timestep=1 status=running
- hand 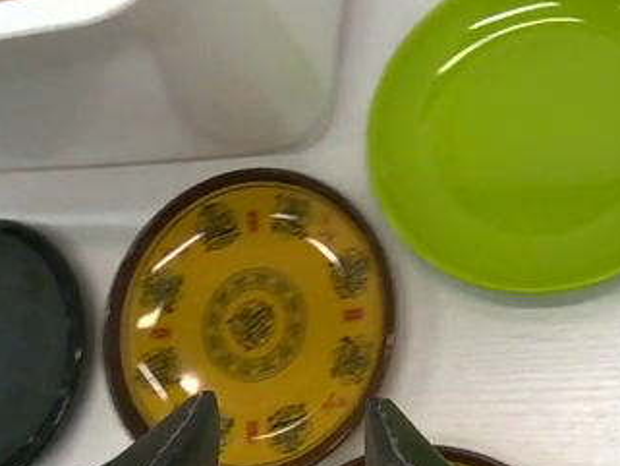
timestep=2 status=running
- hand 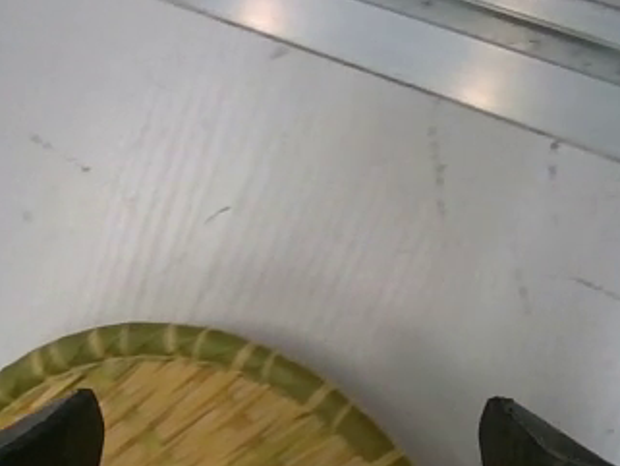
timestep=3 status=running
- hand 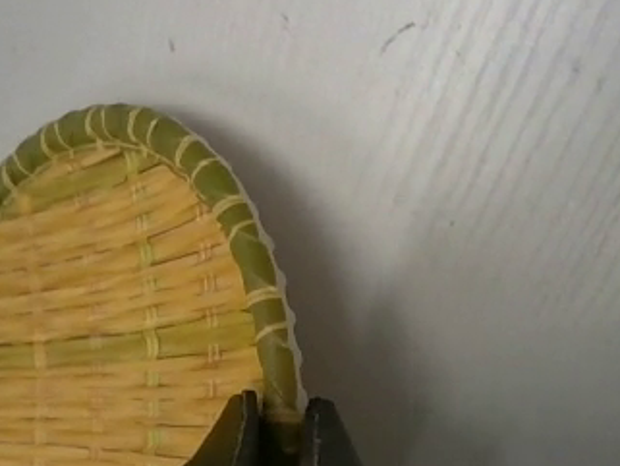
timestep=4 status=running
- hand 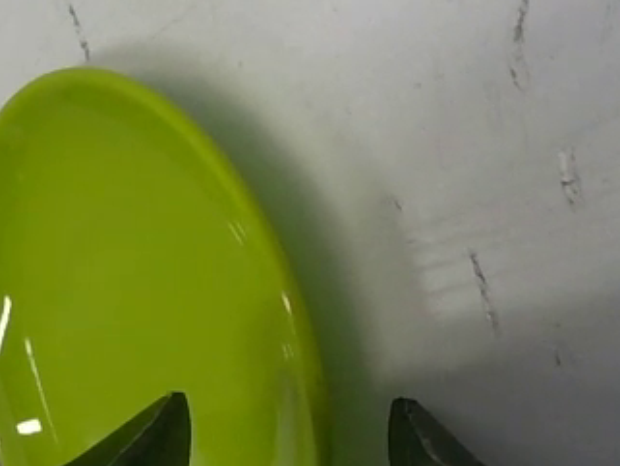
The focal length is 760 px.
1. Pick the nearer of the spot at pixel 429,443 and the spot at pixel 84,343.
The spot at pixel 429,443.
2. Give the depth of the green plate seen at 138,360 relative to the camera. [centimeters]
19.7 centimeters.
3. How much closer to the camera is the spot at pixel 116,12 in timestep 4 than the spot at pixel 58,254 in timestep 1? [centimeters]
21.2 centimeters.
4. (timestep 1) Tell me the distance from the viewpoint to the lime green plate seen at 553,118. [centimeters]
33.2 centimeters.
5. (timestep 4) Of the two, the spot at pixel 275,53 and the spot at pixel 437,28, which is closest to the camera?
The spot at pixel 437,28.
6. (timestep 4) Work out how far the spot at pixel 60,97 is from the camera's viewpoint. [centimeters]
18.7 centimeters.
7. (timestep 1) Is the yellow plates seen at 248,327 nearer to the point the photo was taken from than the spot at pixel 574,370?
No.
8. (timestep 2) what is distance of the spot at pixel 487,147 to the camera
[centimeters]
20.4 centimeters.
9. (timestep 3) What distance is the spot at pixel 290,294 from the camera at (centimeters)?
17.0 centimeters.
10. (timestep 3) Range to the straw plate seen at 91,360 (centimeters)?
20.0 centimeters.
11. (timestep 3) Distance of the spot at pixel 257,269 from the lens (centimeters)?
14.8 centimeters.
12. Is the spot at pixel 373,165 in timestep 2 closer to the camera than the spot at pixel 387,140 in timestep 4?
No.
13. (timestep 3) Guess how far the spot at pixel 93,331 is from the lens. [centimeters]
20.0 centimeters.
